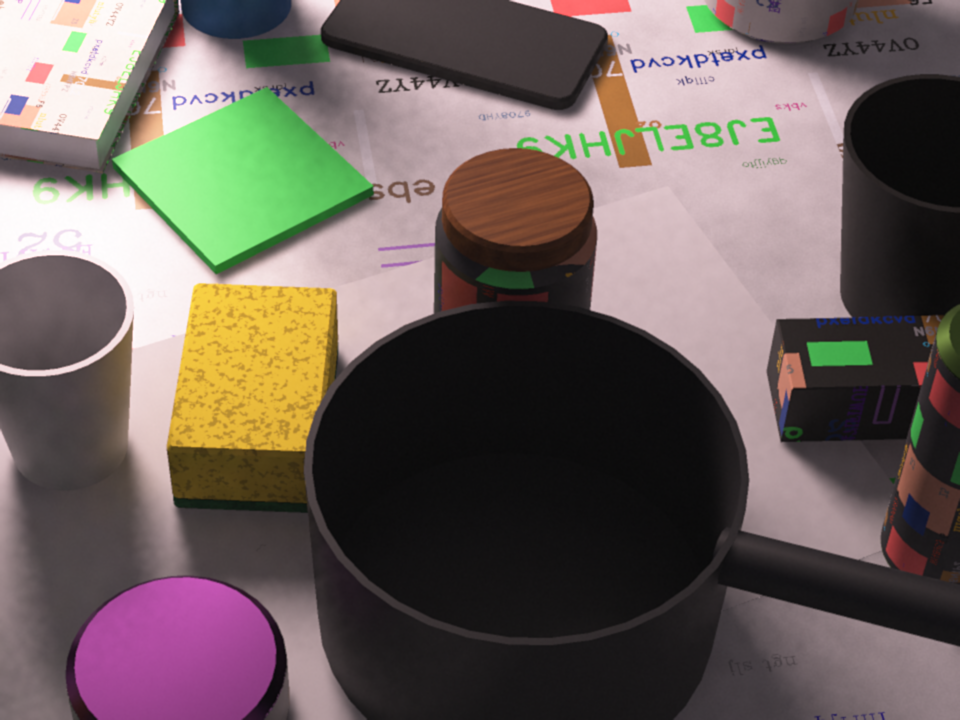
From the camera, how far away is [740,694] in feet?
2.752

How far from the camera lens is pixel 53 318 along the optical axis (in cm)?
89.6

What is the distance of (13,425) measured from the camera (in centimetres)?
86.5

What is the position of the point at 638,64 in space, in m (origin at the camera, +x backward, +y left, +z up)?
(-1.104, -0.084, 0.157)

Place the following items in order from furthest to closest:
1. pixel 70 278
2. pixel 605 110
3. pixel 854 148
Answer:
pixel 605 110
pixel 854 148
pixel 70 278

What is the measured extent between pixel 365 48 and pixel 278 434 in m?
0.298

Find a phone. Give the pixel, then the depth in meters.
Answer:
[474, 44], 1.098 meters

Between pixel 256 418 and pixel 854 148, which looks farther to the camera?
pixel 854 148

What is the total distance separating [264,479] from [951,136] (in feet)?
1.174

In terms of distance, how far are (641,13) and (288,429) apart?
0.379m

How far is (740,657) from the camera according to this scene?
2.791ft

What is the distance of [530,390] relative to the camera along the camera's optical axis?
886 mm

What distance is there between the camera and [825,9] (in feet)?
3.607

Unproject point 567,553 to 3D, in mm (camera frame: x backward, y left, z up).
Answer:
(-879, -37, -82)

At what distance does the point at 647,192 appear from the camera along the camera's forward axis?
1.037 meters

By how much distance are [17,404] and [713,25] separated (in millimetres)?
467

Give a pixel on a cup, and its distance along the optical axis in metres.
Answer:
(78, 400), 0.848 metres

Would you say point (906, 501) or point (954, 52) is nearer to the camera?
point (906, 501)

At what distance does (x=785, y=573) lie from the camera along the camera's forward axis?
76.0 centimetres
